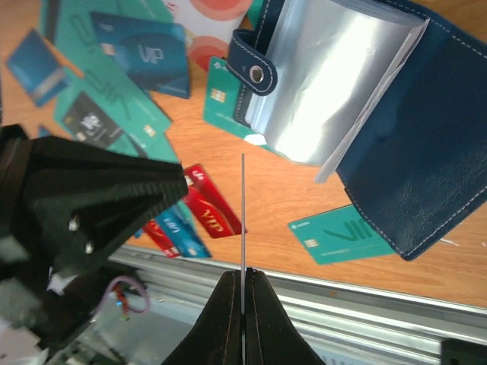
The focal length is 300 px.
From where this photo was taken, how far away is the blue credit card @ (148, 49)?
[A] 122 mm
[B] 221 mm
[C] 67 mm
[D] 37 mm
B
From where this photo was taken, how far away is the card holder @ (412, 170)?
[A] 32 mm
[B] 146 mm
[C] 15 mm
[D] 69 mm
B
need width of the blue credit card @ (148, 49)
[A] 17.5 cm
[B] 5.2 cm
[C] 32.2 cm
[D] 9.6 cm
B
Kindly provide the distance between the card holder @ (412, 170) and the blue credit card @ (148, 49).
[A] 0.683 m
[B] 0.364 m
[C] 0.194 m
C
